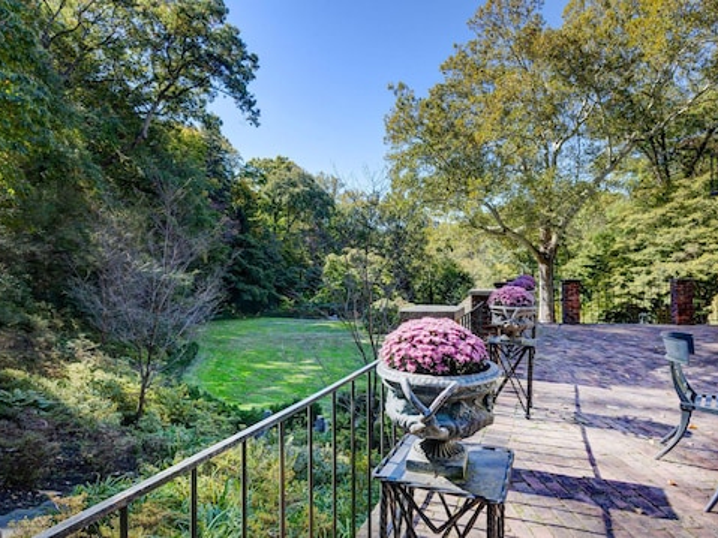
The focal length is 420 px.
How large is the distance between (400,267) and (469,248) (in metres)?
7.31

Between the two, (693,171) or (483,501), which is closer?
(483,501)

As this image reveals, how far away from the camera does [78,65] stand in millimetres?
11748

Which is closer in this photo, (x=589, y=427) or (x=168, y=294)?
(x=589, y=427)

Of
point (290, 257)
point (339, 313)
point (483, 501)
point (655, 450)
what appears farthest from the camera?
point (290, 257)

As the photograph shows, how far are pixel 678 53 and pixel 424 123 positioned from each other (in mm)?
6345

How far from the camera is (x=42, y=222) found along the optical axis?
962cm

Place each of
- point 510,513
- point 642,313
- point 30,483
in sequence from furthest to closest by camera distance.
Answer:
point 642,313, point 30,483, point 510,513

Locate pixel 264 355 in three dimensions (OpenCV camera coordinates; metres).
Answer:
(-2.87, 2.66, 12.94)

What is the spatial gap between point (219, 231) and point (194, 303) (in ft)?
14.9

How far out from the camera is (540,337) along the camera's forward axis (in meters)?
8.80

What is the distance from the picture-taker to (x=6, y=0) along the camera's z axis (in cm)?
642

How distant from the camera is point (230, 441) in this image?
1.25 meters

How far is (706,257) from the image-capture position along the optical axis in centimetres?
1176

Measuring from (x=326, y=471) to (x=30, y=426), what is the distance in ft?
13.8

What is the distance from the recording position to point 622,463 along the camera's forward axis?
9.51 ft

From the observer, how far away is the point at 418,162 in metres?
12.6

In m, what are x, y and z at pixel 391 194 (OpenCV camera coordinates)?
(0.77, -1.75, 9.84)

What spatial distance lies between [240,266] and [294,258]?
6.43m

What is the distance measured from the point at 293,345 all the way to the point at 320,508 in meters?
10.5

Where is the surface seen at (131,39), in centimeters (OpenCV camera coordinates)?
(-656, -661, 1228)

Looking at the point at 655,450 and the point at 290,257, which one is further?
the point at 290,257

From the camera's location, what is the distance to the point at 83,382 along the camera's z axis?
749 cm
